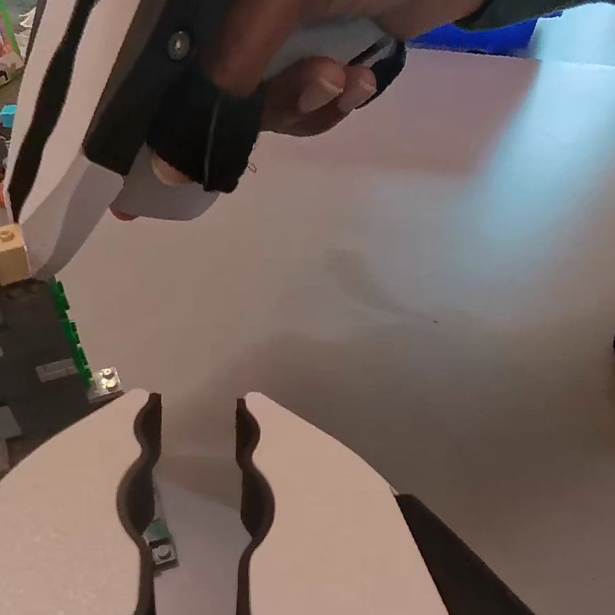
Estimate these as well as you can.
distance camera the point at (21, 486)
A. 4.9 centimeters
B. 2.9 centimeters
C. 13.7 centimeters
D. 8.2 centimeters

D. 8.2 centimeters

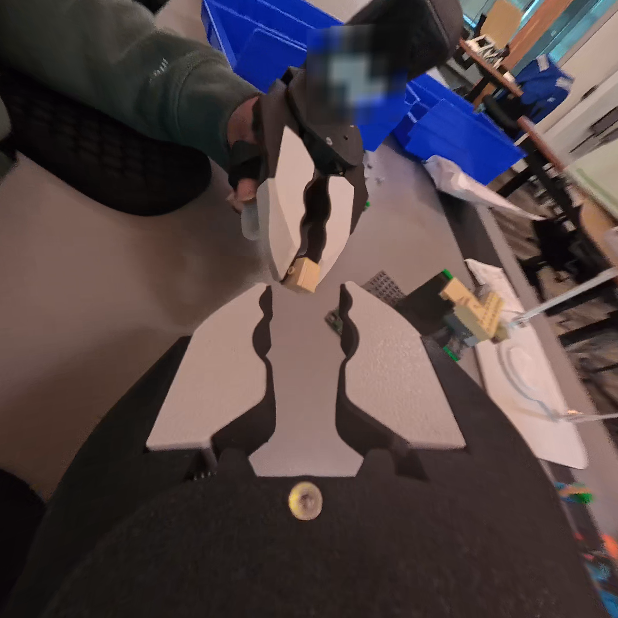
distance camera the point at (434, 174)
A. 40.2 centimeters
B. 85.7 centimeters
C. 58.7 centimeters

C. 58.7 centimeters

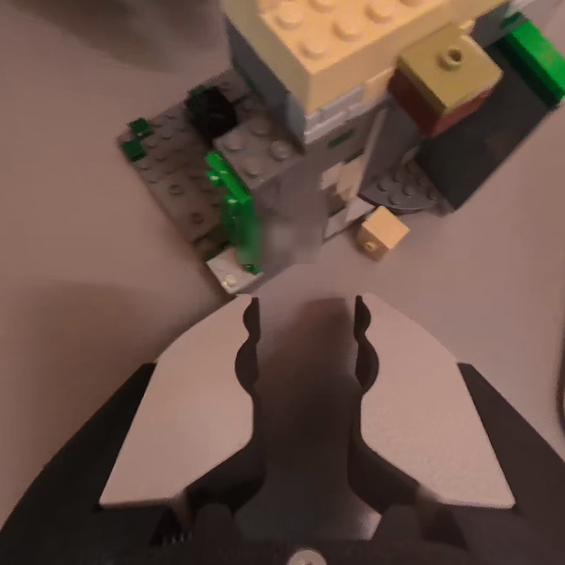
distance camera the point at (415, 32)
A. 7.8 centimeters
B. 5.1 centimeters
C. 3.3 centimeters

A. 7.8 centimeters

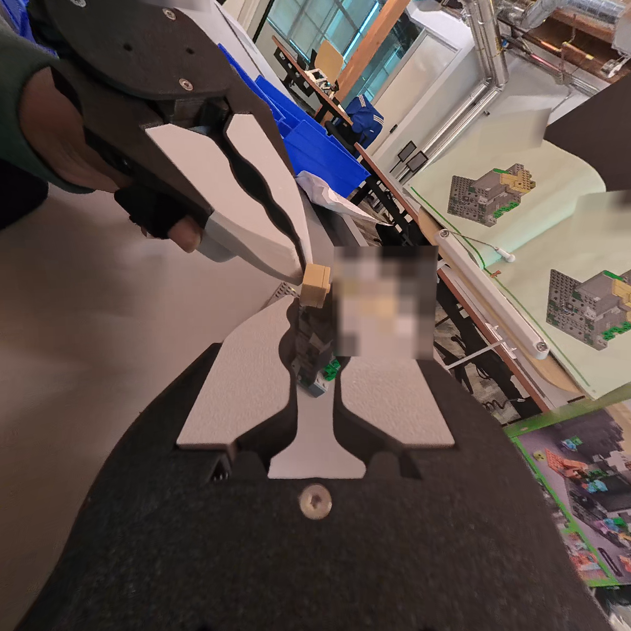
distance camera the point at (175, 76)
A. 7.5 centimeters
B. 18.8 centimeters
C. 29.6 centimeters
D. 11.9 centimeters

D. 11.9 centimeters

